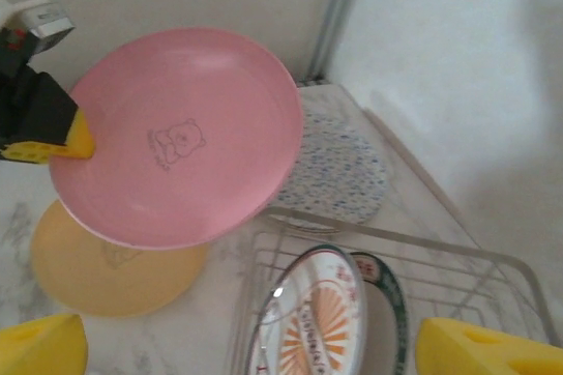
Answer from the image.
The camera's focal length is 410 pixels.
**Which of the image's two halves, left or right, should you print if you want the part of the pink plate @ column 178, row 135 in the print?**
left

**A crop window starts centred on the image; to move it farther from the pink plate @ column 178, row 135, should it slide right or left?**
right

